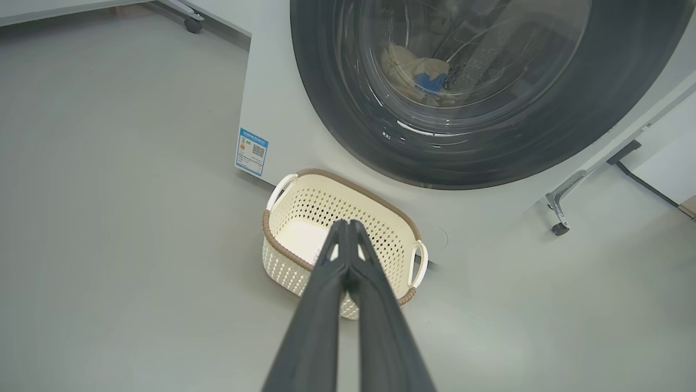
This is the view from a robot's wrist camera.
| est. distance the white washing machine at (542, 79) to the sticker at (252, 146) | 21.2 inches |
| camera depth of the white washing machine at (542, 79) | 15.0 inches |
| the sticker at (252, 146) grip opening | 2.6 inches |
